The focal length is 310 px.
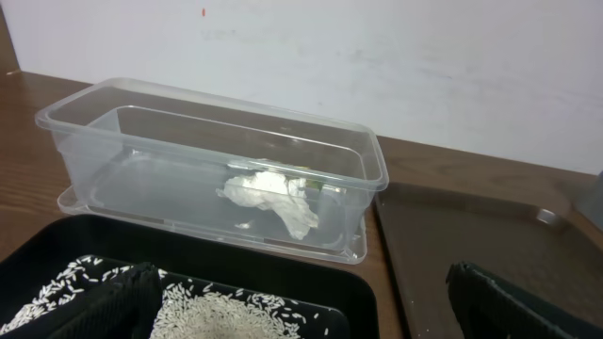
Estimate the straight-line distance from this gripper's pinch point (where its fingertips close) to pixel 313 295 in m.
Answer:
0.19

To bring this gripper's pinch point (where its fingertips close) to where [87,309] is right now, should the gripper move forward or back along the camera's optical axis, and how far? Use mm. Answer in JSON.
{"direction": "back", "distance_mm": 29}

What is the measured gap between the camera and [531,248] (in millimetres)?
397

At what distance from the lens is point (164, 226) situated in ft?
1.01

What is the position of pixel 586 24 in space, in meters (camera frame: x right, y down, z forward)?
(0.488, -0.253, 0.525)

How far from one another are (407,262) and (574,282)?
0.675 ft

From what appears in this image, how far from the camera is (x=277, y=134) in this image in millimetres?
386

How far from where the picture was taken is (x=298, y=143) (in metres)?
0.39

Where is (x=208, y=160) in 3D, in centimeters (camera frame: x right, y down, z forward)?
(-8.3, -0.8, 26.8)

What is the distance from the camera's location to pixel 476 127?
0.62m

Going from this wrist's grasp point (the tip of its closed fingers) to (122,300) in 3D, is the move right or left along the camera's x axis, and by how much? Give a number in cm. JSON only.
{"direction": "left", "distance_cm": 4.5}

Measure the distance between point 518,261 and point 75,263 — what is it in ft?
1.55

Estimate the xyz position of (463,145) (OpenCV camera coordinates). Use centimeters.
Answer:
(33.7, -5.2, 64.4)

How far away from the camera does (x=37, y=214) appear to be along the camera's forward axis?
0.984ft

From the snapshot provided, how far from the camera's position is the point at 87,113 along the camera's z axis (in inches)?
12.44

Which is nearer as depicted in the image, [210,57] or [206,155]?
[206,155]

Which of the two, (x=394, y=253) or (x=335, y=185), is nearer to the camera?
(x=335, y=185)

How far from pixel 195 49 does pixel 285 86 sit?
17.4 centimetres

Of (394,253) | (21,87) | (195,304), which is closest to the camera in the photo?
(195,304)

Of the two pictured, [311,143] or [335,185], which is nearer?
[335,185]

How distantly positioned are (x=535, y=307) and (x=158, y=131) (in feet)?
1.32

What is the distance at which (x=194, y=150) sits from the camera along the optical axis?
265mm

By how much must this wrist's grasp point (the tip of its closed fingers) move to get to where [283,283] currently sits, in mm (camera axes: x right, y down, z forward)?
(-17, 65, 171)

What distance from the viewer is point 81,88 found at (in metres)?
0.56

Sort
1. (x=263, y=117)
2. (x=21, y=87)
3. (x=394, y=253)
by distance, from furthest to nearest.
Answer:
(x=21, y=87)
(x=263, y=117)
(x=394, y=253)

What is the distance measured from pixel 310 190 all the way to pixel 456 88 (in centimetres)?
45.0

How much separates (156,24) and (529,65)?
67.7 cm
